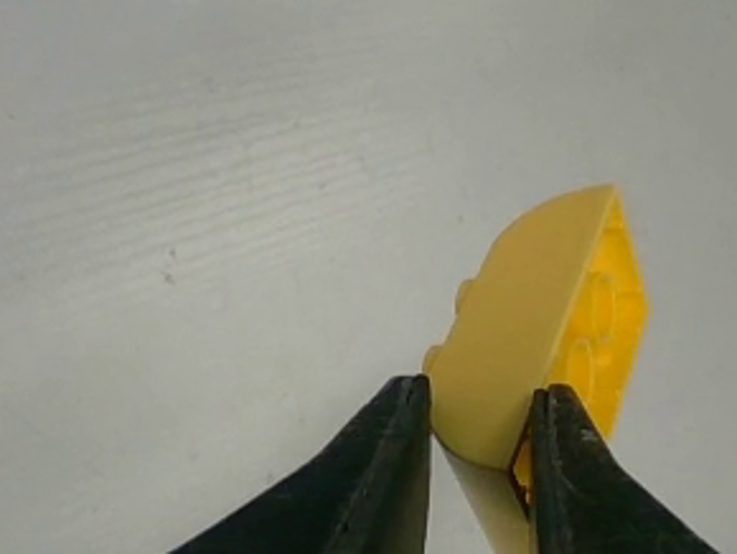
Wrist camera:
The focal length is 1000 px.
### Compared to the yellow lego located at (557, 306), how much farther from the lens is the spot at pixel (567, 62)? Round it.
23 cm

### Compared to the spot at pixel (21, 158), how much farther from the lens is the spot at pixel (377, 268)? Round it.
5 cm

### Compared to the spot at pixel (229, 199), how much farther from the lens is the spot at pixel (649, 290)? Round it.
8 cm

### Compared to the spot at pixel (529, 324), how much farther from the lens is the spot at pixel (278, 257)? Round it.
17 cm

